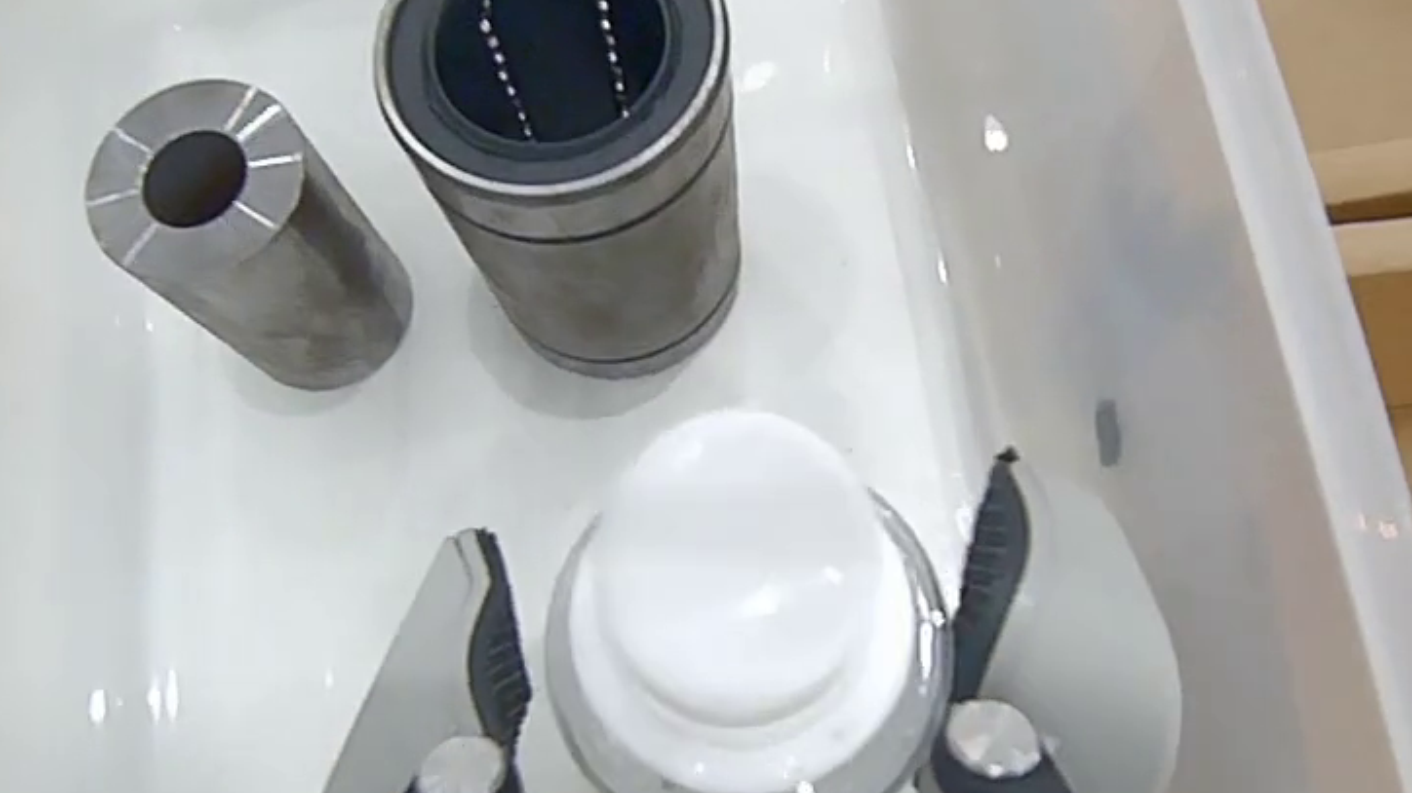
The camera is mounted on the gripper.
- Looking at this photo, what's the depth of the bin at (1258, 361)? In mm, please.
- That's 96 mm.
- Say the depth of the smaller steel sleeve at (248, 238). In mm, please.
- It's about 150 mm away.
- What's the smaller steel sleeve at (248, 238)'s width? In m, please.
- Best guess: 0.037 m.
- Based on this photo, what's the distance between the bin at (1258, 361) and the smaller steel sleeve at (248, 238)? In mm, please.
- Roughly 149 mm.
